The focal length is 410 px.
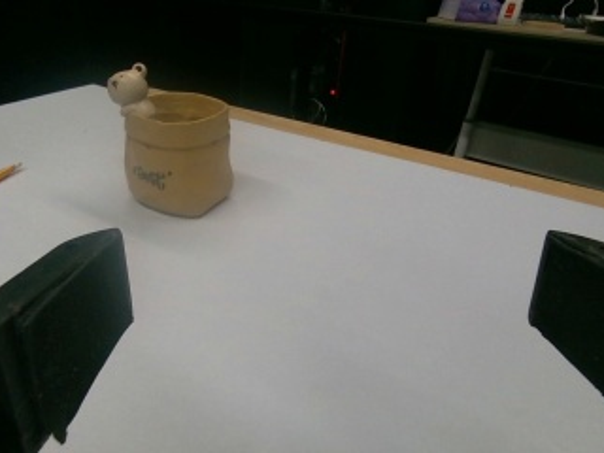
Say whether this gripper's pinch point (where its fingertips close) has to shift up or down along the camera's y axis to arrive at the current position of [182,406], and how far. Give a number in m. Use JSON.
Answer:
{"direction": "down", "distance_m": 0.074}

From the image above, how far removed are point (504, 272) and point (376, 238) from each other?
8.9 centimetres

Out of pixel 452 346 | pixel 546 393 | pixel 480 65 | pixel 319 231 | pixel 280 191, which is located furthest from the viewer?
pixel 480 65

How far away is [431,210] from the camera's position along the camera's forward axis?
0.35m

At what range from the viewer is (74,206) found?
1.054 feet

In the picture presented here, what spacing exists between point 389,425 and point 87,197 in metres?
0.29

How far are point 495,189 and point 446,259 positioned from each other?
0.14 m

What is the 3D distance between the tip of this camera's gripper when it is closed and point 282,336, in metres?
0.12

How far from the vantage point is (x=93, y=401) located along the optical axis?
0.18 metres

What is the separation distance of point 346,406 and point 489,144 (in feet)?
5.41

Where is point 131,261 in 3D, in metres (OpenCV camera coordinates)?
(-0.113, 0.023, 0.268)

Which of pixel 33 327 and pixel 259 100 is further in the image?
pixel 259 100

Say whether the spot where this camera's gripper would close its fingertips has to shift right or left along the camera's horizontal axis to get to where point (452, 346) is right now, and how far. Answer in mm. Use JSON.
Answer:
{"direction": "right", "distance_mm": 74}

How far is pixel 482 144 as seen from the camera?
64.11 inches

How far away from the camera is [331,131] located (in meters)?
0.56

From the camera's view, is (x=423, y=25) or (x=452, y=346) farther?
(x=423, y=25)

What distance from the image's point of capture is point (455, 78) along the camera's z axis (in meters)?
1.70

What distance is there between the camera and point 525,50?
0.96 m

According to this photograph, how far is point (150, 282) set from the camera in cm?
25.1

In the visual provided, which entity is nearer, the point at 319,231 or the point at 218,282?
the point at 218,282

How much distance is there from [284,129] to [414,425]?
440 millimetres

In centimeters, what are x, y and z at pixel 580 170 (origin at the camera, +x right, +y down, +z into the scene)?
(100.2, -20.1, 149.2)

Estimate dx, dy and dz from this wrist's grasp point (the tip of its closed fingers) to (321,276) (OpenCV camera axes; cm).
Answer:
(0.7, 2.6, 15.4)

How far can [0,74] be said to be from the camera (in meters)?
1.06

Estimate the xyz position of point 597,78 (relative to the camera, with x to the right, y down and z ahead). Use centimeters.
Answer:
(101.4, -50.9, 142.3)

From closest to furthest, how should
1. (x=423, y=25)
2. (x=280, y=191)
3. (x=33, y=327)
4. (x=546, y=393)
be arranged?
(x=33, y=327) < (x=546, y=393) < (x=280, y=191) < (x=423, y=25)

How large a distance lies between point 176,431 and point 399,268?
6.66 inches
